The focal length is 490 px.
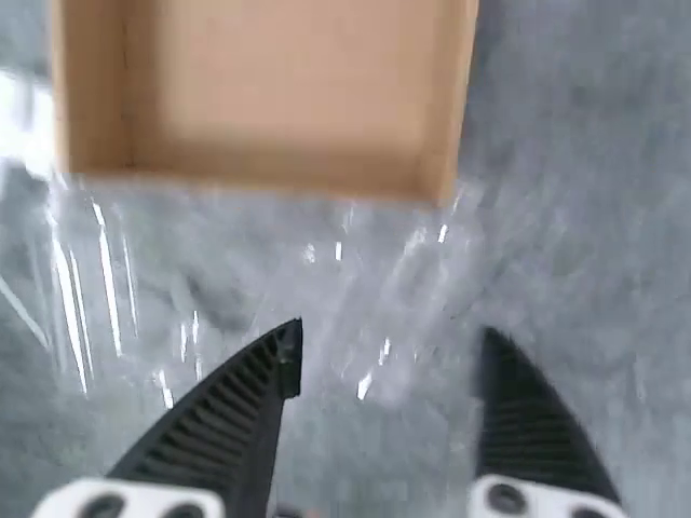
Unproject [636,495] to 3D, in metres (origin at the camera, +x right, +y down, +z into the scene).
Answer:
(0.159, 0.134, 0.276)

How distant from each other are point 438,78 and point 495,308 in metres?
0.12

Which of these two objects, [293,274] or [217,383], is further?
[293,274]

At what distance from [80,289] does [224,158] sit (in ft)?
0.33

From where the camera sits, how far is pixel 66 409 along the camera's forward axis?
27.3 cm

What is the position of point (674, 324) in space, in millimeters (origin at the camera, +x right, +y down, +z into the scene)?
(163, 33, 249)

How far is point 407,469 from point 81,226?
0.21 meters

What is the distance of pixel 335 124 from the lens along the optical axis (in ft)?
0.77

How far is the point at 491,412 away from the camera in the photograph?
0.317 feet

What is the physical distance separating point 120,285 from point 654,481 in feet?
1.02

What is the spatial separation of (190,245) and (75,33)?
4.04 inches

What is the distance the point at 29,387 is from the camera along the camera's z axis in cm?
26.9

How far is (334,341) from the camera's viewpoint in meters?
0.26

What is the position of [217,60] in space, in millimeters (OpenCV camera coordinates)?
(-65, -94, 231)

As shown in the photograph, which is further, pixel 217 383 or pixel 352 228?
pixel 352 228

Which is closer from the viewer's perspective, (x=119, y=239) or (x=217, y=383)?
(x=217, y=383)

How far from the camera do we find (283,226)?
0.795 feet

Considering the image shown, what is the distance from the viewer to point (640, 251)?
0.24 metres

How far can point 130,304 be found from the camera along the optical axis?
253mm

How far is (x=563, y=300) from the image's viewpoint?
0.810 feet
